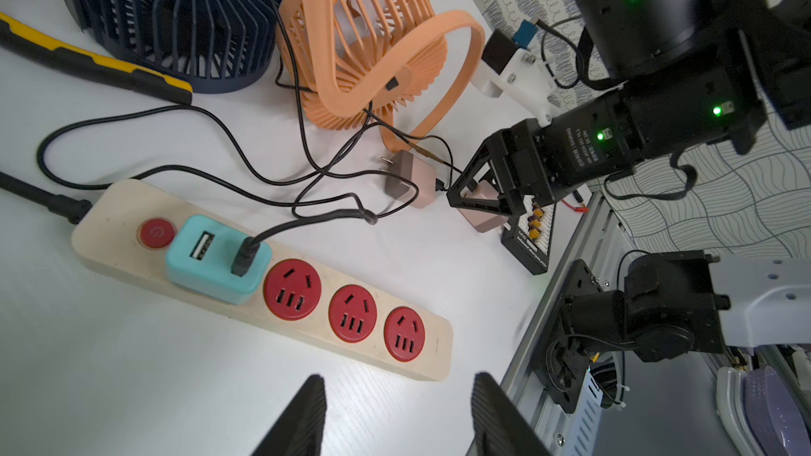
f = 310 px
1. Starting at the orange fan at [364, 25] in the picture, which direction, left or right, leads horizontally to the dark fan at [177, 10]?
left
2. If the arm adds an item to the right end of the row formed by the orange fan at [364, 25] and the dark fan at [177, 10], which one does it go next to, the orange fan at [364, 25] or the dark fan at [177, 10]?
the orange fan
